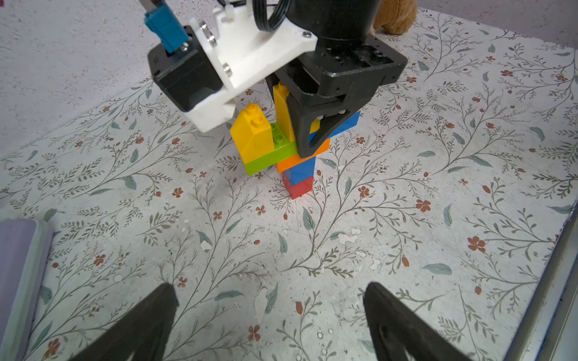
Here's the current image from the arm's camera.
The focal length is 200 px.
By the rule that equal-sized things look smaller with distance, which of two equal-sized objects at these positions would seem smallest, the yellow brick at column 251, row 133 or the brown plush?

The brown plush.

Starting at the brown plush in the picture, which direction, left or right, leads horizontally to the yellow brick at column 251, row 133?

Left.

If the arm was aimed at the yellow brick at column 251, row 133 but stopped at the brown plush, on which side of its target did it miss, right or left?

Right.

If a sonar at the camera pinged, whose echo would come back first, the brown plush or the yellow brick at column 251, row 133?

The yellow brick.

